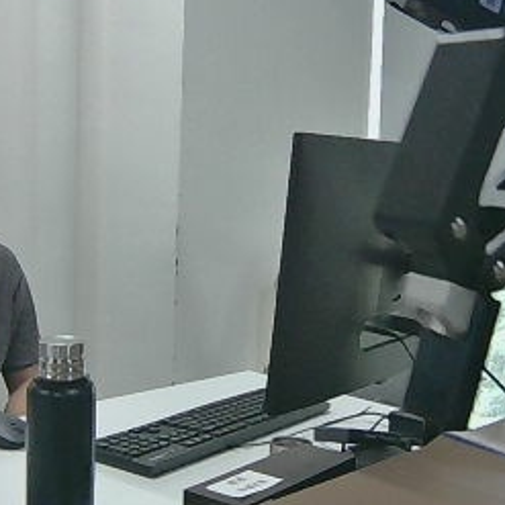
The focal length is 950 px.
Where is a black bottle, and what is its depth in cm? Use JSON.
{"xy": [62, 409], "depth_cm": 95.8}
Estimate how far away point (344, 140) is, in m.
1.100
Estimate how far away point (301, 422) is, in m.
1.456
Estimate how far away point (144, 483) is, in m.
1.196
